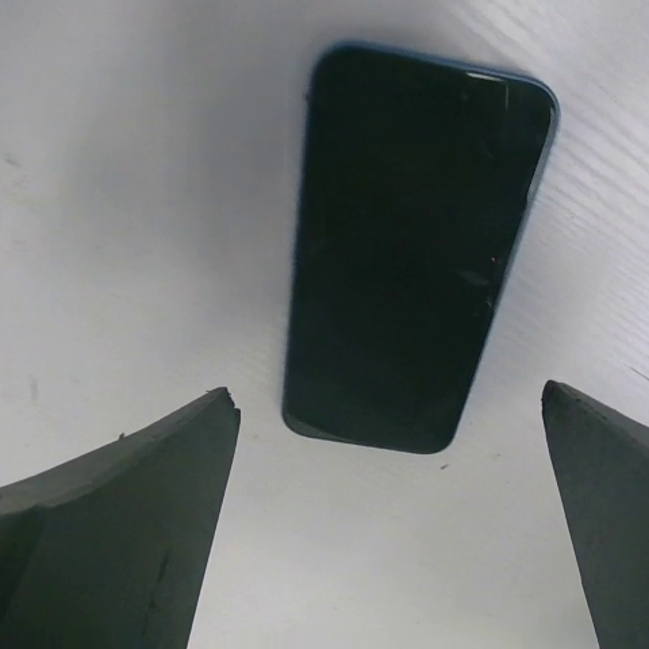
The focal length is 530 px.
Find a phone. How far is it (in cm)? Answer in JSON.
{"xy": [426, 148], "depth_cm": 15.5}
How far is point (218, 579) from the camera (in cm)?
28.3
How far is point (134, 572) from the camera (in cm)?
9.1
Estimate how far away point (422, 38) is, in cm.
14.4
